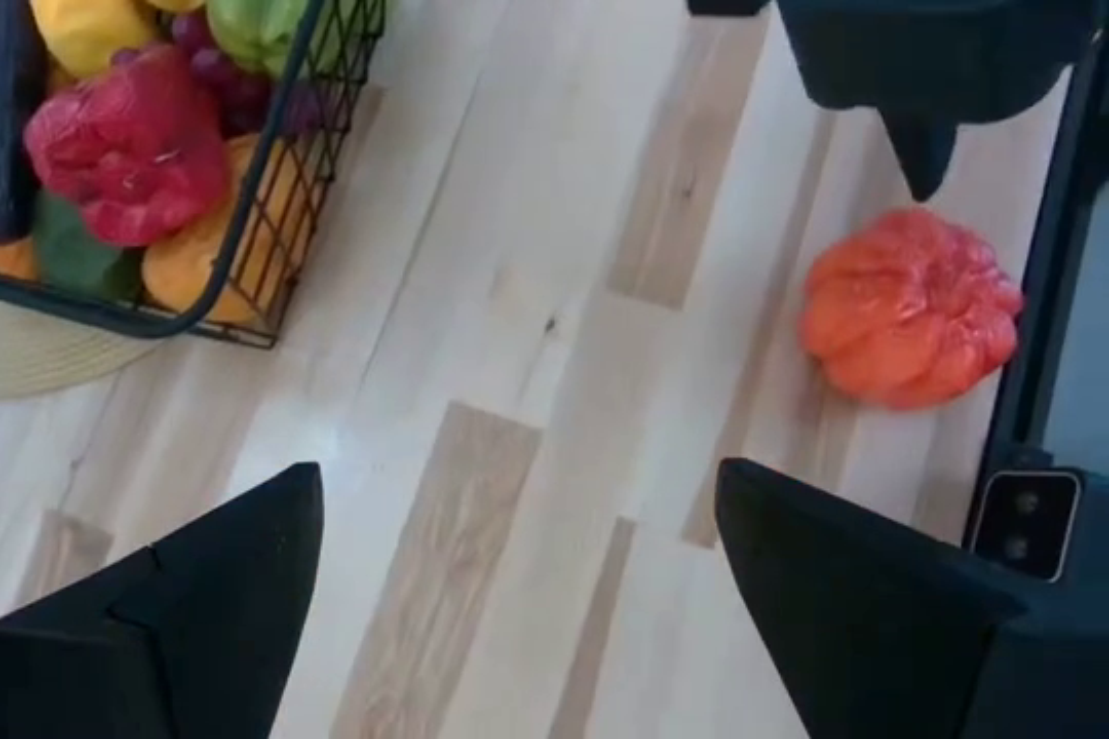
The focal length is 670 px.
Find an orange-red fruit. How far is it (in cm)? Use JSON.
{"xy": [914, 298], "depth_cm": 25.2}
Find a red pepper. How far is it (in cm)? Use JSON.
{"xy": [120, 136], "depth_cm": 23.8}
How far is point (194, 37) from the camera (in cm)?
29.9
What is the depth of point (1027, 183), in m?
0.312
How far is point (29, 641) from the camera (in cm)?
4.4
